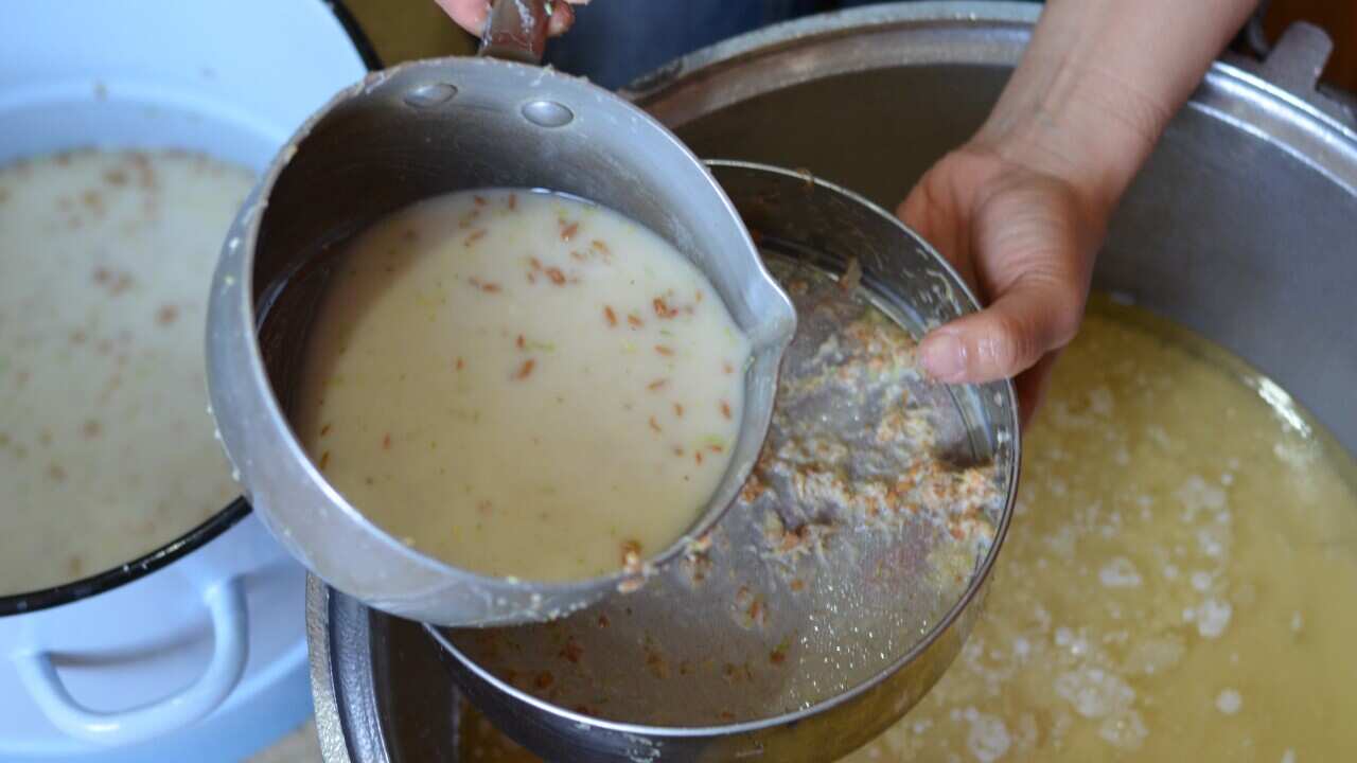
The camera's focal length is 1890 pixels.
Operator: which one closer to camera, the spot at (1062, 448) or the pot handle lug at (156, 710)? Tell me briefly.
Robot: The pot handle lug at (156, 710), I think.
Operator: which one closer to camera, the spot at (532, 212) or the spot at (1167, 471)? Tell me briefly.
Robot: The spot at (532, 212), I think.
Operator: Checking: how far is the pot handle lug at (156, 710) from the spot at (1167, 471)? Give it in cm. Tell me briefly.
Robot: Best guess: 57.4 cm.
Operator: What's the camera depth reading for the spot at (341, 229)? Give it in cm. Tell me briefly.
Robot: About 80.7 cm.
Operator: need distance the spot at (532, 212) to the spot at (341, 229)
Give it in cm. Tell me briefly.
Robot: Roughly 8.3 cm.
